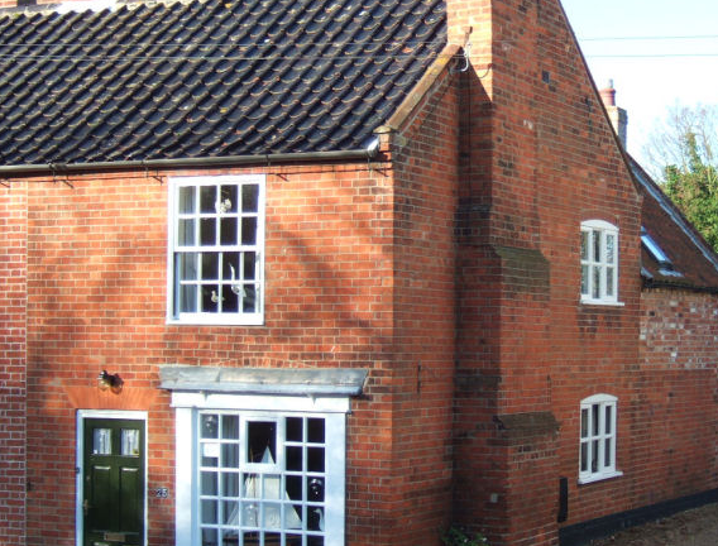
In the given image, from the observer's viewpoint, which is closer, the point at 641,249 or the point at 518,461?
the point at 518,461

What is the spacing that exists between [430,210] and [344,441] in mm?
2840

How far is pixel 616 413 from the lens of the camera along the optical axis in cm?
1823

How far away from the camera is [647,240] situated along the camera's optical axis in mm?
20567

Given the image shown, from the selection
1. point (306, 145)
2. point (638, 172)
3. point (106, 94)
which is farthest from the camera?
point (638, 172)

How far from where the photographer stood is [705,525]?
19332 mm

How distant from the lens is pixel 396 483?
13258mm

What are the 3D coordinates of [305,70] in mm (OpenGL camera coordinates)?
(-675, 2551, -15402)

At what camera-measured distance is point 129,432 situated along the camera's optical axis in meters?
14.7

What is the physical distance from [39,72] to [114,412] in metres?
5.41

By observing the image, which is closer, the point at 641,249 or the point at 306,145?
the point at 306,145

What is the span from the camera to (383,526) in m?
13.2

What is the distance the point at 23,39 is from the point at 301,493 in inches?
340

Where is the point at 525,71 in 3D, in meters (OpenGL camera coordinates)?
(2.10, 2.55, -15.46)

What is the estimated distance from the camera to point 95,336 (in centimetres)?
1485

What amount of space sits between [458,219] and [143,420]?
4444mm

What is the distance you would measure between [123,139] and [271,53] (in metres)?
2.35

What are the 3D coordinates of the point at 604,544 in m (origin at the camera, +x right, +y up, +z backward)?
(3.52, -3.88, -17.56)

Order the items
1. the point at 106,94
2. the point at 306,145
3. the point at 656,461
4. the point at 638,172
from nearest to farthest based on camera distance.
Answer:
the point at 306,145 < the point at 106,94 < the point at 656,461 < the point at 638,172

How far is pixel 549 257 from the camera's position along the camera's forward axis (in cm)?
1624

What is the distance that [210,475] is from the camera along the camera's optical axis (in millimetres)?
14212

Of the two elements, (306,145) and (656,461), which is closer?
(306,145)

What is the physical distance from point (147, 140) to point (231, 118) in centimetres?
107
